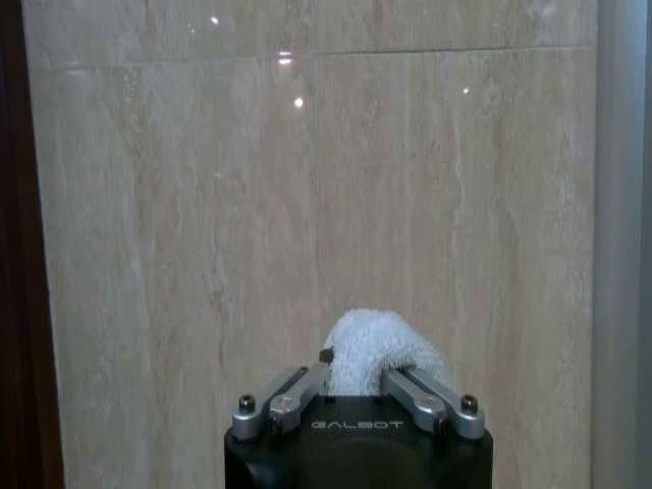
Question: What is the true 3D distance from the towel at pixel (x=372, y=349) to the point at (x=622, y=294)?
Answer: approx. 24.3 centimeters

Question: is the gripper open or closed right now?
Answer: it's partly open, with its fingers closed around something white and fluffy.

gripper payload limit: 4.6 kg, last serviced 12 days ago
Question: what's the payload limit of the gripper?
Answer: 4.6 kg

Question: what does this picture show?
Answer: a black and silver gripper holding a white fluffy cloth in front of a shiny beige stone-look wall, with a dark brown strip on the left and a grey one on the right.

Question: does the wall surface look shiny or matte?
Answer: shiny, with light reflections

